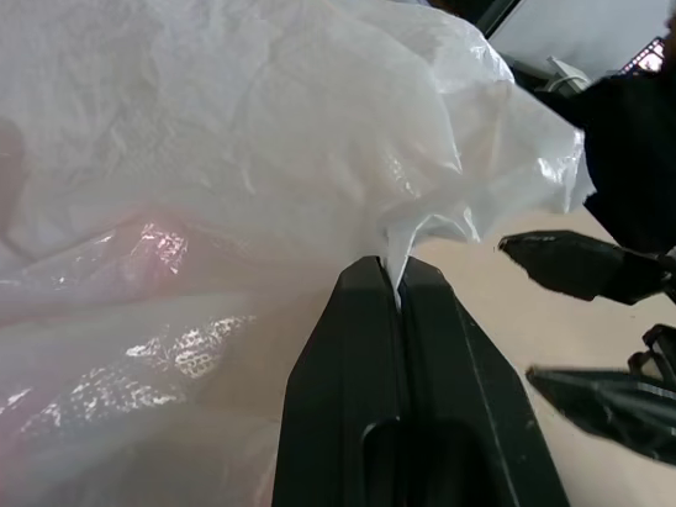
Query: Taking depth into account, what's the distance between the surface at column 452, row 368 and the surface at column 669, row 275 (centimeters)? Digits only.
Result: 17.3
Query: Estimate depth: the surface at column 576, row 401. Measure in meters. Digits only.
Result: 0.141
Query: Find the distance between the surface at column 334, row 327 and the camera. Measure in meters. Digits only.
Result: 0.072
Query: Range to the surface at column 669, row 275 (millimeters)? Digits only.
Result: 192
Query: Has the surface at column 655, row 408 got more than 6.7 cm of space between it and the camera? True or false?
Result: true
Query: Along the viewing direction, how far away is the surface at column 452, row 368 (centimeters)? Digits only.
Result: 6.4
